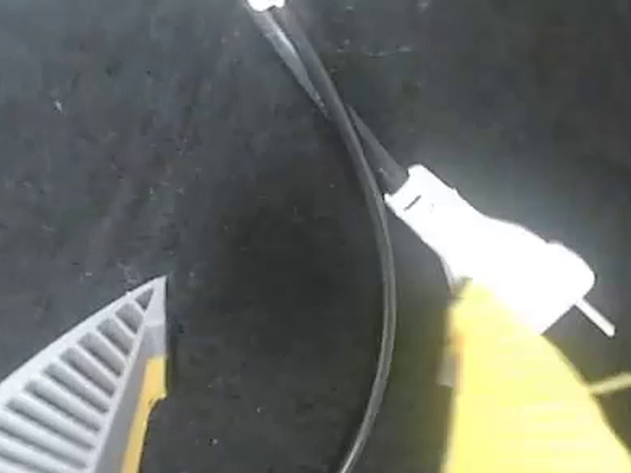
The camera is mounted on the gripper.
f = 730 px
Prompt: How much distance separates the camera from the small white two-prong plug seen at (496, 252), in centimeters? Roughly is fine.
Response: 14 centimeters.

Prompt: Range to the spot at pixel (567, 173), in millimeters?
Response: 141 millimeters.

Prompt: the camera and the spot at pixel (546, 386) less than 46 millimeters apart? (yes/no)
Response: No.

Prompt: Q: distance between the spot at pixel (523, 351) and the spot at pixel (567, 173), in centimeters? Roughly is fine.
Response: 4 centimeters.

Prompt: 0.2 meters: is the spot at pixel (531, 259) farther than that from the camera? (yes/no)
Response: No.

